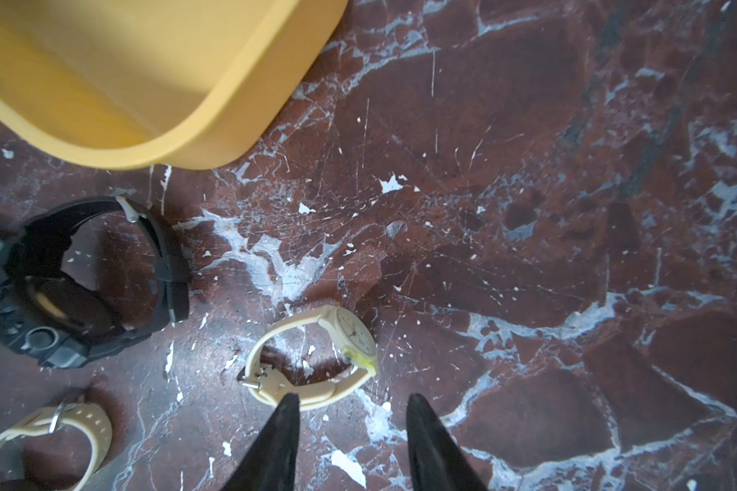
Operator: what's the forward distance to the yellow storage box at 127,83 from the fingertips along the gripper's axis
Tell me briefly.
Robot: About 0.108 m along the axis.
Operator: What left-right shift would put the TCP in line with the black watch at 45,315? Tell me briefly.
Robot: Probably 0.132 m left.
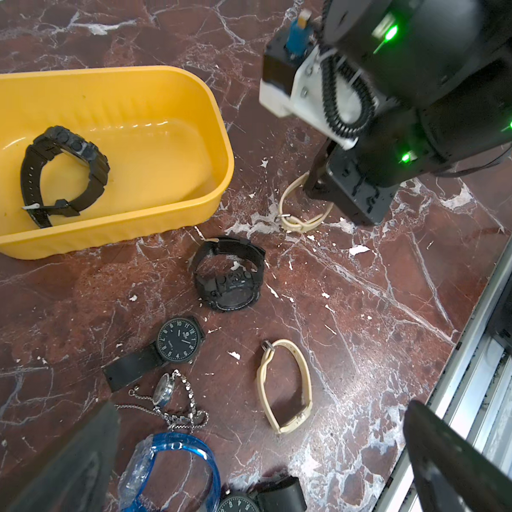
Operator: what's the forward distance to the chunky black watch at 56,141 from the fingertips along the gripper's axis
Tell me briefly.
Robot: About 0.224 m along the axis.
Operator: What left-right shift would put the TCP in line with the translucent blue plastic watch at 167,441? Tell me briefly.
Robot: Probably 0.075 m left.
